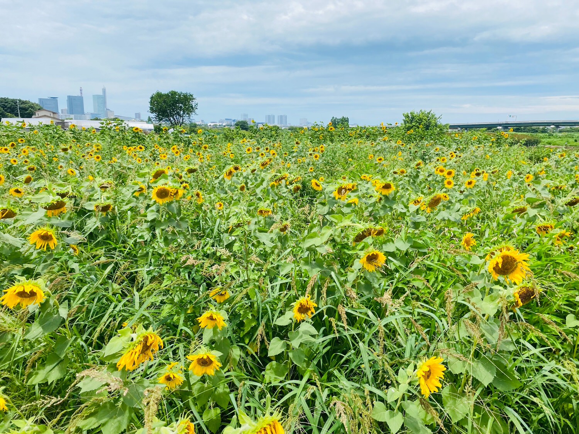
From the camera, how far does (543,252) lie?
2.55 m

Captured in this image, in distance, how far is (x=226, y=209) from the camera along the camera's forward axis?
10.8 feet

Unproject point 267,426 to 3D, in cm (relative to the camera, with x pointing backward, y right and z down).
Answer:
(-94, -7, 62)

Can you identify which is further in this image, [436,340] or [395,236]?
[395,236]

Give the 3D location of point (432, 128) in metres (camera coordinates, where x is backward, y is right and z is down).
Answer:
(-11.00, 4.96, -3.06)

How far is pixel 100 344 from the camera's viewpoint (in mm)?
1979

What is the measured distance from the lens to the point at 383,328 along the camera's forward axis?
4.76 feet

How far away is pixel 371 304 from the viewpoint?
6.76ft

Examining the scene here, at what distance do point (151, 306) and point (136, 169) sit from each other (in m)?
2.74

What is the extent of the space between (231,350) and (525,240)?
2671 mm

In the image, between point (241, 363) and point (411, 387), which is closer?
point (411, 387)

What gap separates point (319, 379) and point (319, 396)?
0.51ft

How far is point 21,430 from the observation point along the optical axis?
3.34ft

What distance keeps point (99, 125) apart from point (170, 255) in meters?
7.11

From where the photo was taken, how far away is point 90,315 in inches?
77.6

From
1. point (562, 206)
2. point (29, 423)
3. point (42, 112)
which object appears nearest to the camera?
point (29, 423)

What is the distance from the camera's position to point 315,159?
6070 millimetres

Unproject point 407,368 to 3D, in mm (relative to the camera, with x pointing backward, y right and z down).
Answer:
(-1255, 466, 601)

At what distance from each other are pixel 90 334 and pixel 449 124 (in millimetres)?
13492

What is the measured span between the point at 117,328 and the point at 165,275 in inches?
17.2

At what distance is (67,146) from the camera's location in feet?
20.6

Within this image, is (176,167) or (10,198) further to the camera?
(176,167)

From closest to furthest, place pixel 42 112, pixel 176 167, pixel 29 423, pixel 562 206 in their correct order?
pixel 29 423, pixel 562 206, pixel 176 167, pixel 42 112
